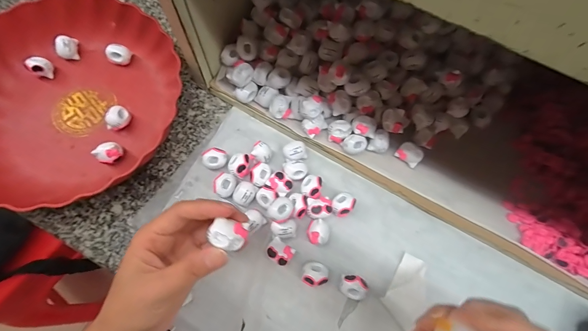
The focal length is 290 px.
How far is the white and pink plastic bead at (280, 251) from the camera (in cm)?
28.2
